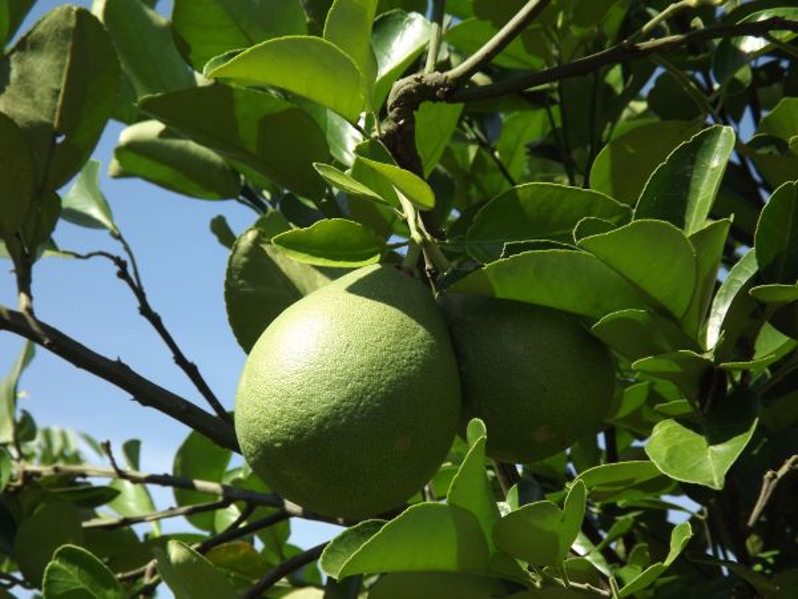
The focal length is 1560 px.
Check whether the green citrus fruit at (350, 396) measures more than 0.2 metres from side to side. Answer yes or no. no
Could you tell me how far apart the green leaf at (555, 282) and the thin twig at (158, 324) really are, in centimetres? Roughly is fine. 43 centimetres
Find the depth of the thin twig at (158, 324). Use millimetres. 1147 millimetres
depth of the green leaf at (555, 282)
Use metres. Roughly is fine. 0.81 metres
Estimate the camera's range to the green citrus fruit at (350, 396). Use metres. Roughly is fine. 0.79 metres
